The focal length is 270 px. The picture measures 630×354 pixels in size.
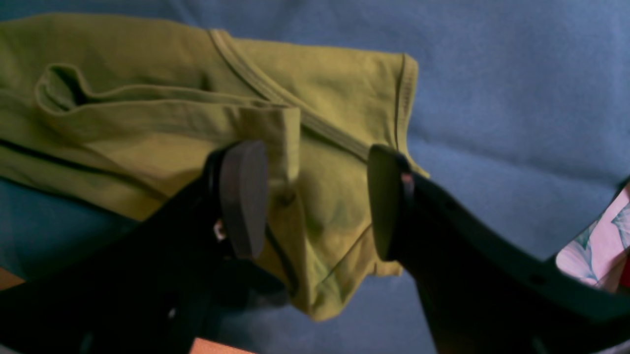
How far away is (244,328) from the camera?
177 millimetres

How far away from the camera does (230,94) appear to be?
0.136m

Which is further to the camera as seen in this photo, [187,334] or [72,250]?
[72,250]

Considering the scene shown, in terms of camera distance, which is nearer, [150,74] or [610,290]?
[150,74]

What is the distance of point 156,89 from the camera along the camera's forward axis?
0.135 metres

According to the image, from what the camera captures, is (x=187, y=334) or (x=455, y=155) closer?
(x=187, y=334)

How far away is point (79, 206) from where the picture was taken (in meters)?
0.178

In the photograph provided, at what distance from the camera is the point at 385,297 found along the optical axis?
178 mm

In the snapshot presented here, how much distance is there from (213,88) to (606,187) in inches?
9.97

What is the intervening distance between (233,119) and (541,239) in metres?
0.207

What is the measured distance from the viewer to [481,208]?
178mm

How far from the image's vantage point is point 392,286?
17.7 cm

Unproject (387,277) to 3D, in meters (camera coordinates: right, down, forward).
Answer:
(0.047, 0.066, 0.177)

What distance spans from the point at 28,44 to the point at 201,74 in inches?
4.17

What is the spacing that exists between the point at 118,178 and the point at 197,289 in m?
0.106

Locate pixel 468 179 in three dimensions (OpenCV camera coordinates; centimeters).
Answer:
(10.1, 0.1, 17.8)

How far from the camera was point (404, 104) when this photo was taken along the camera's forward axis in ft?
0.458
